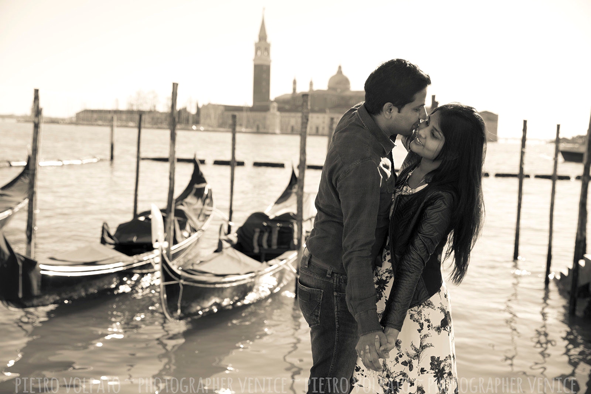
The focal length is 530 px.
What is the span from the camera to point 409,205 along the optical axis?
1270 mm

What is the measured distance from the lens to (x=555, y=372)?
319cm

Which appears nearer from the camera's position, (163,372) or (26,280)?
(163,372)

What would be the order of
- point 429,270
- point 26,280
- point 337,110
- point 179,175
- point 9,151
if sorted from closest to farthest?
point 429,270
point 26,280
point 179,175
point 9,151
point 337,110

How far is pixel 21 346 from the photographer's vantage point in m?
3.24

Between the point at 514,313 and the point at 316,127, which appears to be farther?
the point at 316,127

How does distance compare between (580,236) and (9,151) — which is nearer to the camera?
(580,236)

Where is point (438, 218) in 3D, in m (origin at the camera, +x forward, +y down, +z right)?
(1.22, 0.05, 0.33)

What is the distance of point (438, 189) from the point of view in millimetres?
1231

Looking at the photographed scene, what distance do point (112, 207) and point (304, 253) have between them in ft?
31.8

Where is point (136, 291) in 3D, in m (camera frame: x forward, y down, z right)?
(4.45, 0.78, -1.32)

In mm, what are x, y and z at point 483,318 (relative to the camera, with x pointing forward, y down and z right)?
(4211, 955, 1483)

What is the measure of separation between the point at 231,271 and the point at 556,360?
2271mm

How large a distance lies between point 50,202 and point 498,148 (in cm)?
5783

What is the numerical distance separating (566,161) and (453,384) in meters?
38.3

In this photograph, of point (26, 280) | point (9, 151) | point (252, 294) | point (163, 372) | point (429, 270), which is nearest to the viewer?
point (429, 270)

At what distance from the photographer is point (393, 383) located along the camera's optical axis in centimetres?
135

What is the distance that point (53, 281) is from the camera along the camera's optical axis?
12.4 feet

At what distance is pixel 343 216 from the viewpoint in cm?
122

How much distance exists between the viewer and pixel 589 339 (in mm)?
3746

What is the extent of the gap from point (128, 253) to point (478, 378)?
10.0ft

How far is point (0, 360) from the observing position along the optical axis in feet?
9.88

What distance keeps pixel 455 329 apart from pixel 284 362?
144 cm
